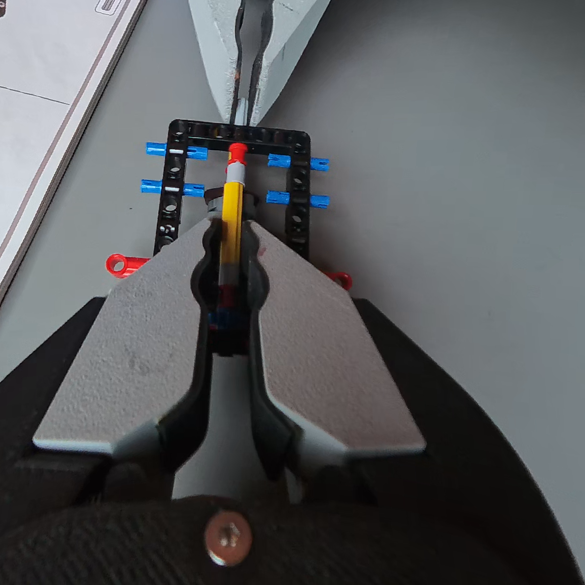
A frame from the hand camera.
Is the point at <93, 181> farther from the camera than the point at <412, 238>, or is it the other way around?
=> point at <412, 238>
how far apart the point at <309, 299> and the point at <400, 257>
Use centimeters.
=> 10.4
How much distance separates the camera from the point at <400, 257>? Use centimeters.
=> 19.0
